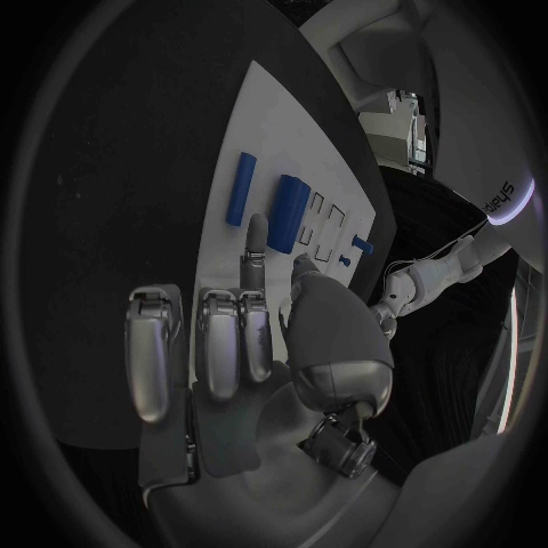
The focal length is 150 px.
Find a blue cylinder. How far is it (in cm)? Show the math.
Position in the image: (291, 196)
Endpoints: (272, 210), (302, 218)
Apparent size = √((302 - 272)² + (218 - 210)²) = 31 px
True size ≈ 2.9 cm
Distance from the camera = focal length × true size / apparent size = 150 × 2.9 / 31 = 14.0 cm
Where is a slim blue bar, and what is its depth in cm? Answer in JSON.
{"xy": [246, 166], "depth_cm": 11.1}
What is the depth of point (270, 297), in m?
0.193
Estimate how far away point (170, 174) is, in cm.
9.6
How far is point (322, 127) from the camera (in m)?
0.153
